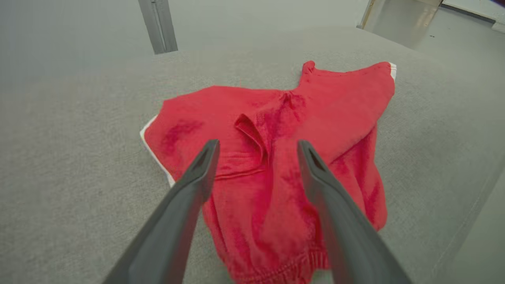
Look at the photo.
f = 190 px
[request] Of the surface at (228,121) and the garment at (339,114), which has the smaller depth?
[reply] surface at (228,121)
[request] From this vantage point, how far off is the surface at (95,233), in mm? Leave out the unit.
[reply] 142
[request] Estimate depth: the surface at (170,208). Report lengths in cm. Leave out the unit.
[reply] 6.4
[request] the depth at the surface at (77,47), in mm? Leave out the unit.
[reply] 502
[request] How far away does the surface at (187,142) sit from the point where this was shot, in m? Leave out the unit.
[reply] 0.167
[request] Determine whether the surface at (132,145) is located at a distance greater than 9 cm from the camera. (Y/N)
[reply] Y
